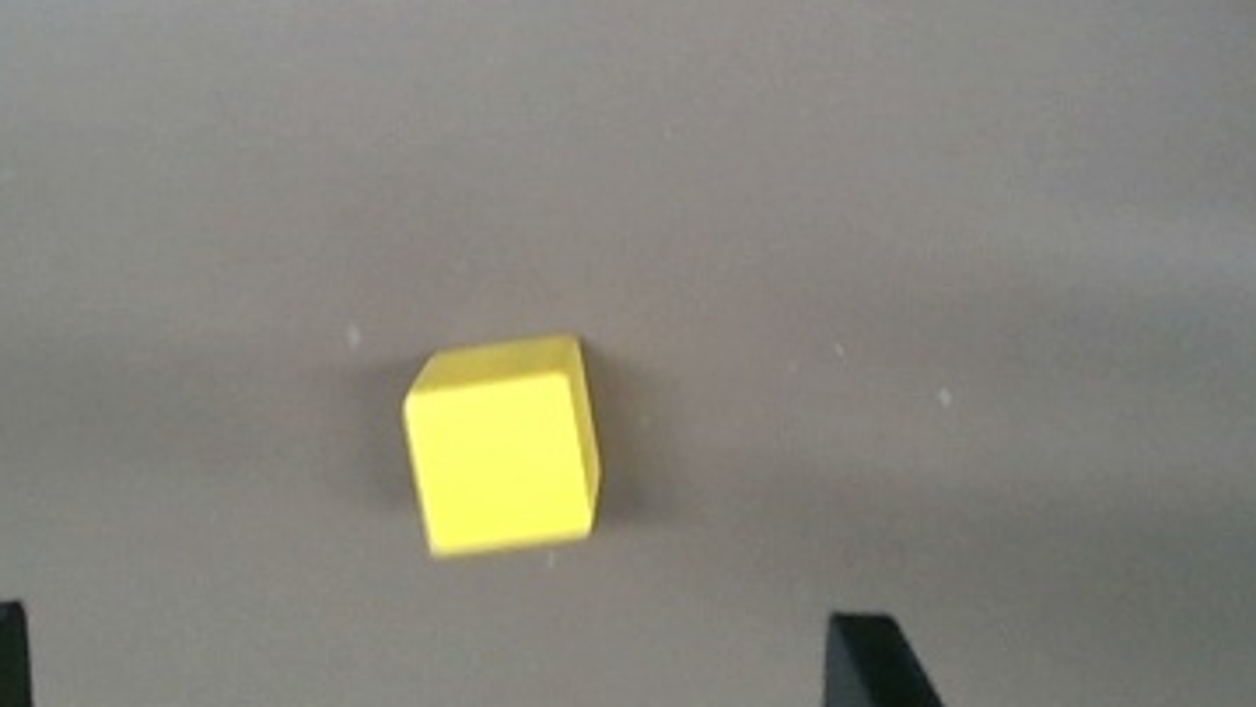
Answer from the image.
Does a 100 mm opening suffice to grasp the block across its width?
Yes.
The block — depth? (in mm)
Approximately 399 mm.
